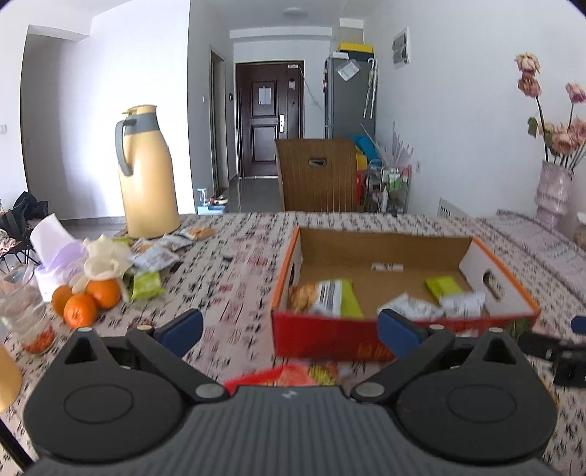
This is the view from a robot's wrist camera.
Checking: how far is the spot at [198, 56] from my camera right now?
7.8 feet
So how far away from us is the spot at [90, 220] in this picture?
9.1 feet
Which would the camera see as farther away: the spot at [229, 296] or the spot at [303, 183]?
The spot at [303, 183]
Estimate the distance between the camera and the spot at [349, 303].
1.1 feet
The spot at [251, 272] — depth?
1.5 feet
